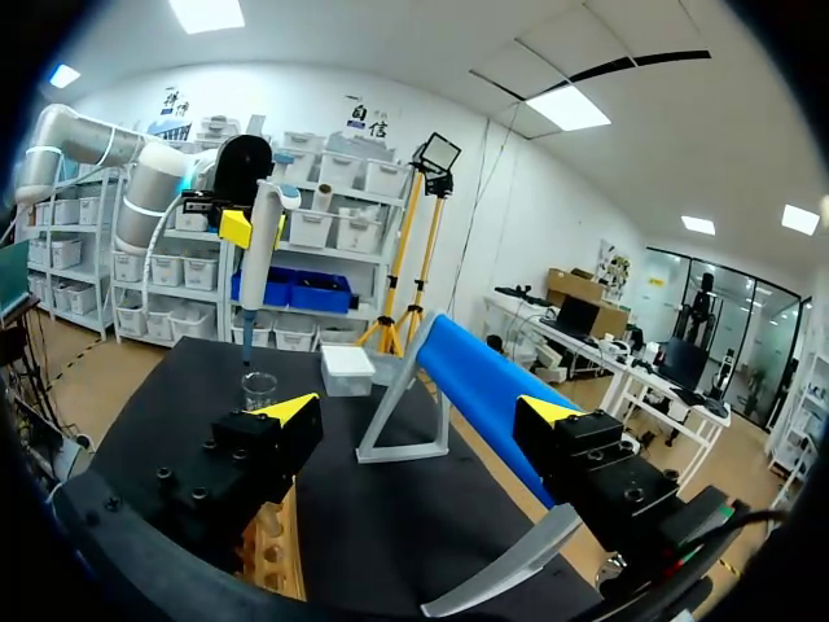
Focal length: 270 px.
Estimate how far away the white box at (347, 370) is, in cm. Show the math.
Physical size ≈ 11.9 cm
Edge pixels: (321, 370), (376, 370)
Apparent size = 376 - 321 = 55 px
Depth = focal length · physical size / apparent size = 270 · 11.9 / 55 = 58.4 cm
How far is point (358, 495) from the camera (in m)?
0.32
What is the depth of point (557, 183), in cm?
290.9
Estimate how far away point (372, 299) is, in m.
2.35
